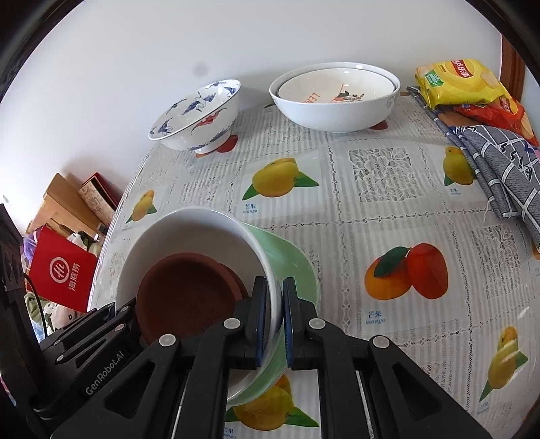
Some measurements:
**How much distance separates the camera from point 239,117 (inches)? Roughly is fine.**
Approximately 15 inches.

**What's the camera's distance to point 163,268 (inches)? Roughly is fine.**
Approximately 5 inches.

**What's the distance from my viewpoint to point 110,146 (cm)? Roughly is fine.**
Approximately 44 centimetres.

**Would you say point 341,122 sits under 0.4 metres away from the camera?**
Yes.

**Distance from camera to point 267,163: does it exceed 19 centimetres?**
Yes.

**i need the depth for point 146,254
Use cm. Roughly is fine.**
Approximately 14 centimetres.

